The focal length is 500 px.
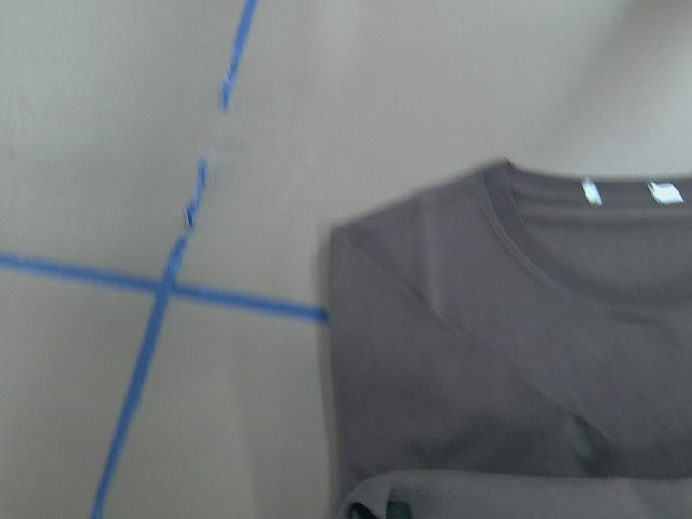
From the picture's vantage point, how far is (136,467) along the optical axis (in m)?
0.303

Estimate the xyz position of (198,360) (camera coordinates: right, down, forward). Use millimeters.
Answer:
(-95, 63, 324)

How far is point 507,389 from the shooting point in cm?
31.9

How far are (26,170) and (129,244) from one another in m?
0.104

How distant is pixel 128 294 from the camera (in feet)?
1.115

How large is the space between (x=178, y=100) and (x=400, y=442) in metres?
0.303

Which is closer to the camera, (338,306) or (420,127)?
(338,306)

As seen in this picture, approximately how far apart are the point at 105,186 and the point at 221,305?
0.129m

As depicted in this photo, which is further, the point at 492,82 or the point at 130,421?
the point at 492,82

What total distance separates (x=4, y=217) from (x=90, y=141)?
8.2cm

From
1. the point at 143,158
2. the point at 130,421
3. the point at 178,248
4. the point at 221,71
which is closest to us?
the point at 130,421

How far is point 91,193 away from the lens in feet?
1.202

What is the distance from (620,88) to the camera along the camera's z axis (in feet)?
1.331

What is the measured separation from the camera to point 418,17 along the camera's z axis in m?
0.428

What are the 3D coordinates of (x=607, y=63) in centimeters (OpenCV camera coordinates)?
(21.5, -16.5, 41.4)

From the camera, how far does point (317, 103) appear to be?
39.6 centimetres

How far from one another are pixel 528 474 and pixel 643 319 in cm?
13.1

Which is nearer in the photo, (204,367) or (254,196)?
(204,367)

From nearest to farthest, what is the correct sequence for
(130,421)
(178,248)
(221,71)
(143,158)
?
(130,421), (178,248), (143,158), (221,71)

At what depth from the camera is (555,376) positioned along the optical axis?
12.68 inches

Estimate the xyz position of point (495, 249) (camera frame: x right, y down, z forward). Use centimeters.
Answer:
(10.5, -0.9, 35.3)

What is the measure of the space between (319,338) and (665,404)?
0.223 meters

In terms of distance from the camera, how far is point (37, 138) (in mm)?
382
